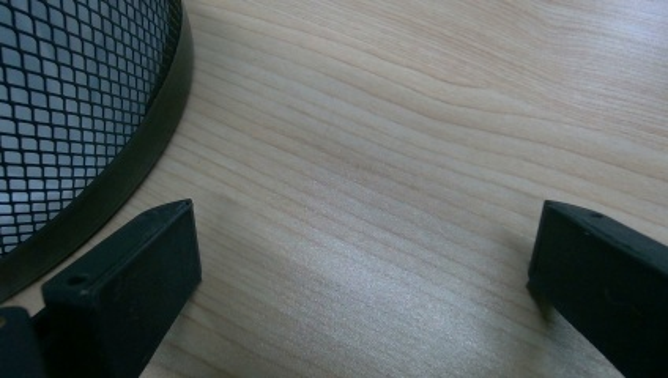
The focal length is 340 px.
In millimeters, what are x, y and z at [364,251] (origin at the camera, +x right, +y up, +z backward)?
(9, -17, -92)

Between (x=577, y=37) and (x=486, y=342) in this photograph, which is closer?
(x=486, y=342)

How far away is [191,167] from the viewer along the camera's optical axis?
0.105m

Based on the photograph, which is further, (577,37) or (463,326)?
(577,37)

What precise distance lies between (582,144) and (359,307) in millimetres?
87

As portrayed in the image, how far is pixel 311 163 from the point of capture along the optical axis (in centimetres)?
10.5

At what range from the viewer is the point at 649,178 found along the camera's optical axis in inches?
3.97

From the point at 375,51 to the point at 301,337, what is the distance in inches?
3.94

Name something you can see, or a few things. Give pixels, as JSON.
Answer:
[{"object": "black mesh waste bin", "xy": [71, 111]}]

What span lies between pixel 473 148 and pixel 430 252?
0.037 m

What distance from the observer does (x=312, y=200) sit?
0.099 meters

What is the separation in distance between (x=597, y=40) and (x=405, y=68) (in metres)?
0.074

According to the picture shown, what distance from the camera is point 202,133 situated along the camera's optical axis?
111mm

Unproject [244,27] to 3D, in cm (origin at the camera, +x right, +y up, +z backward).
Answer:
(-3.4, 6.3, -13.2)

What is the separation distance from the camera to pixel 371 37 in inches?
5.08

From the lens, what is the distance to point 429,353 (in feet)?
0.267

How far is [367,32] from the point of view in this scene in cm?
13.0
